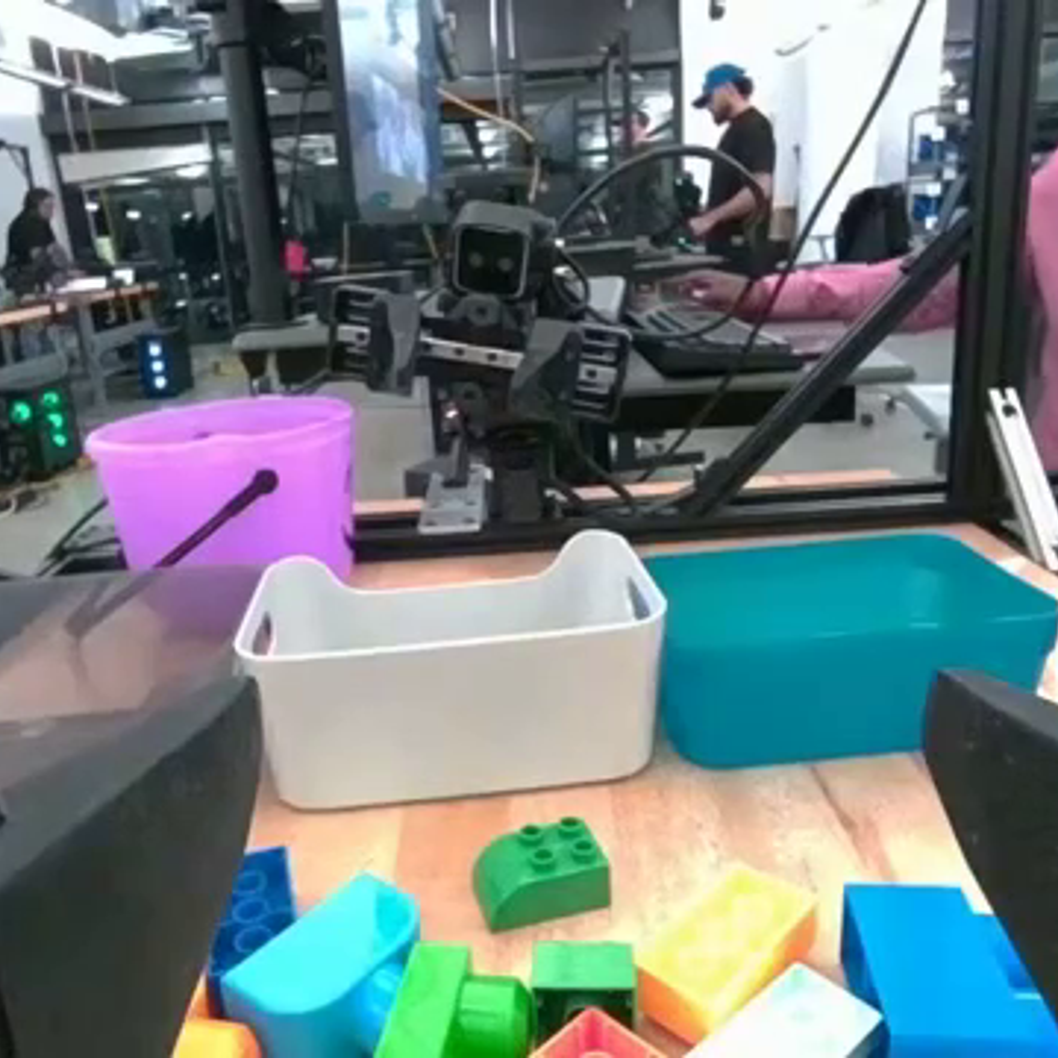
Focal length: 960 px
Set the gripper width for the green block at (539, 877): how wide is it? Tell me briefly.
Close to 3.5cm.
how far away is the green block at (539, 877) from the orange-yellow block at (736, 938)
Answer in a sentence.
The distance is about 7.6cm.
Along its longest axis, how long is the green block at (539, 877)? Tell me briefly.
5.1cm end to end.
